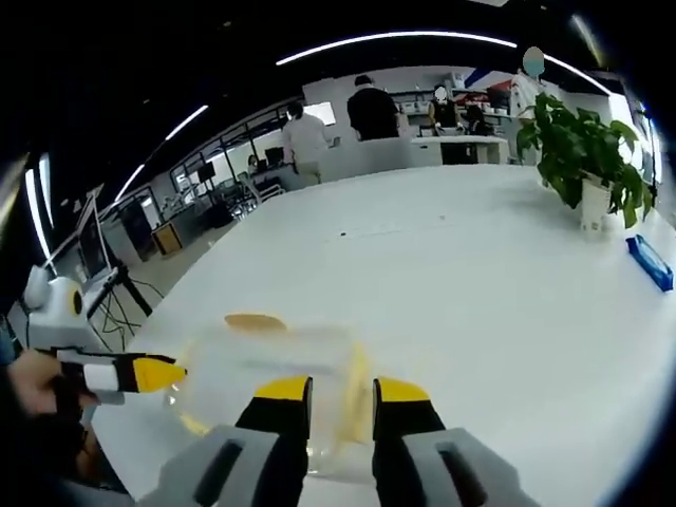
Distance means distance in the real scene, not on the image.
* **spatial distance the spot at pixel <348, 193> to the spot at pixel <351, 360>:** 63.9cm.
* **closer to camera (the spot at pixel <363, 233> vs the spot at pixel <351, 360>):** The spot at pixel <351, 360>.
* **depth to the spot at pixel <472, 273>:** 26.3cm.
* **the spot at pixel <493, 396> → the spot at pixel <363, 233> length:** 36.5cm.
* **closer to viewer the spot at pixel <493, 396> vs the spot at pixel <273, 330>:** The spot at pixel <493, 396>.
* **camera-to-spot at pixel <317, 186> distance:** 101.3cm.
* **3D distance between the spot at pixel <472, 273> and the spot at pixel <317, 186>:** 89.9cm.
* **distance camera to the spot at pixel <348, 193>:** 74.0cm.
